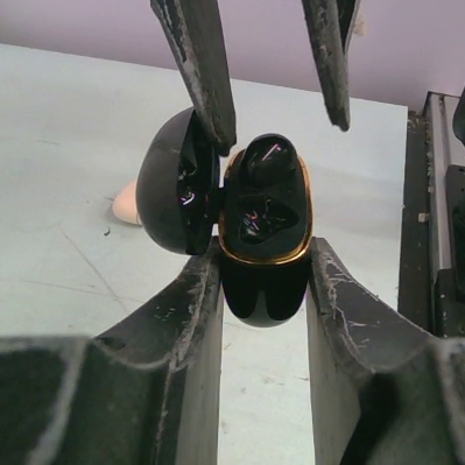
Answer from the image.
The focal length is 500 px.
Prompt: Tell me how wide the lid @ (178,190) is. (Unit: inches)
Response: 0.7 in

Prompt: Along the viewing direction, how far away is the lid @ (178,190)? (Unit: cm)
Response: 11.1 cm

